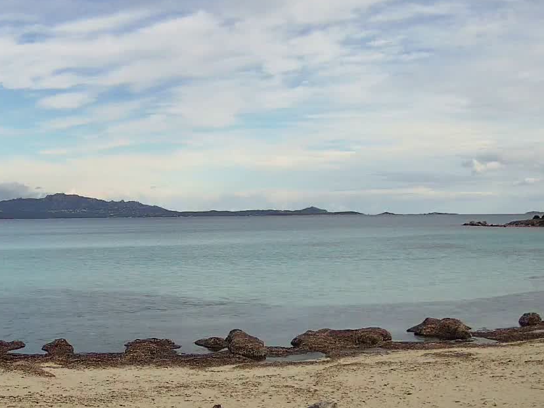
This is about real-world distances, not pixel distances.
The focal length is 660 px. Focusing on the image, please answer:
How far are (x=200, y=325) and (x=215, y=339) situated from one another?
404 centimetres

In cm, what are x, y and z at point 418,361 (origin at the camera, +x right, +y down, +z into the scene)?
(319, 354, 1556)

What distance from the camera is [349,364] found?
50.1 ft

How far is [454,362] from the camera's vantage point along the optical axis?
15210 mm

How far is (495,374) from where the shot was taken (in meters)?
13.7

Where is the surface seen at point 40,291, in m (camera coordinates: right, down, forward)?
(-11.46, 4.35, 31.40)

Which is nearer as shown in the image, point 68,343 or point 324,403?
point 324,403

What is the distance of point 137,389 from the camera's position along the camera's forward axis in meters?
12.3

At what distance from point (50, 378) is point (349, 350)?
25.6ft

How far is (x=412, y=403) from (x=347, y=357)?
5311 millimetres

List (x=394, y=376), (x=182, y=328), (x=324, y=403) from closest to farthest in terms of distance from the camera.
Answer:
(x=324, y=403)
(x=394, y=376)
(x=182, y=328)

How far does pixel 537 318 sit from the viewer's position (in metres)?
22.4

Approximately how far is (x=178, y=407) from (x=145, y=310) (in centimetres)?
1508

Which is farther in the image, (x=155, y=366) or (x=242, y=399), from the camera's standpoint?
(x=155, y=366)

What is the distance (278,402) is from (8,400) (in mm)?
4694

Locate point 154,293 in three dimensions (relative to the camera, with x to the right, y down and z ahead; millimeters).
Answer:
(-5573, 4258, 30883)

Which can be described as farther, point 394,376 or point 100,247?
point 100,247

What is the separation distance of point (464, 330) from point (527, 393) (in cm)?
822

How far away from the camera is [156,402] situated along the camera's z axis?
36.7ft

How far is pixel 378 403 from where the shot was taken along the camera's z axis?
37.0 feet

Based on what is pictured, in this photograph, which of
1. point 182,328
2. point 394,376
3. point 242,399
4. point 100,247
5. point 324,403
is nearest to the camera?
point 324,403

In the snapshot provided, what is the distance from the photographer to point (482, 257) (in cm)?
5533

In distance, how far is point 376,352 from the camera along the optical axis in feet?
56.1
